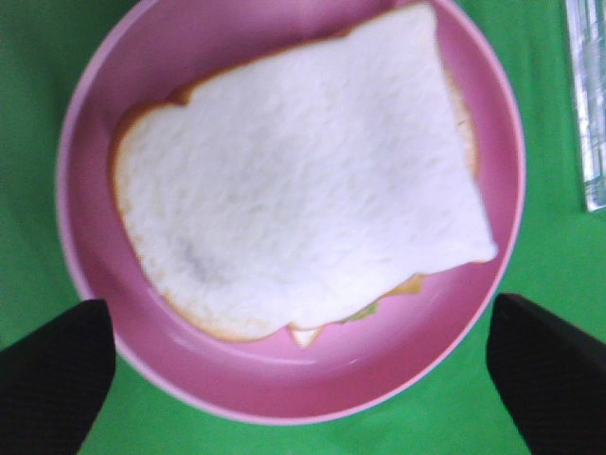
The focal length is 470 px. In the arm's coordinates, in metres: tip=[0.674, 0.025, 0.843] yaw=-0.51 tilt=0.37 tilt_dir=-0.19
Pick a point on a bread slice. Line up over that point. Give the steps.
Bread slice: pixel (308, 182)
Going straight down, the gripper lands at: (232, 238)
Offset right in the picture: about 0.033 m
Offset up in the picture: about 0.022 m
Picture right, in the arm's axes = (cos(yaw), sin(yaw)) = (cos(-0.51), sin(-0.51)) = (0.873, -0.488)
Picture up, in the arm's axes = (-sin(yaw), cos(yaw)) = (0.488, 0.873)
Move = offset right * picture right + offset up * picture up = 0.033 * (0.873, -0.488) + 0.022 * (0.488, 0.873) = (0.040, 0.003) m
New position = tip + move = (0.674, 0.025) + (0.040, 0.003) = (0.714, 0.028) m
Length of the move = sqrt(0.040^2 + 0.003^2) = 0.040 m
Lined up to begin with (within 0.02 m)? 0.040 >= 0.02, so no
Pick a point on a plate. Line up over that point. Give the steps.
Plate: pixel (167, 43)
Going straight down, the gripper lands at: (232, 238)
Offset right in the picture: about -0.021 m
Offset up in the picture: about 0.076 m
Picture right, in the arm's axes = (cos(yaw), sin(yaw)) = (cos(-0.51), sin(-0.51)) = (0.873, -0.488)
Picture up, in the arm's axes = (-sin(yaw), cos(yaw)) = (0.488, 0.873)
Move = offset right * picture right + offset up * picture up = -0.021 * (0.873, -0.488) + 0.076 * (0.488, 0.873) = (0.019, 0.077) m
New position = tip + move = (0.674, 0.025) + (0.019, 0.077) = (0.693, 0.102) m
Length of the move = sqrt(0.019^2 + 0.077^2) = 0.079 m
Lined up to begin with (within 0.02 m)? 0.079 >= 0.02, so no
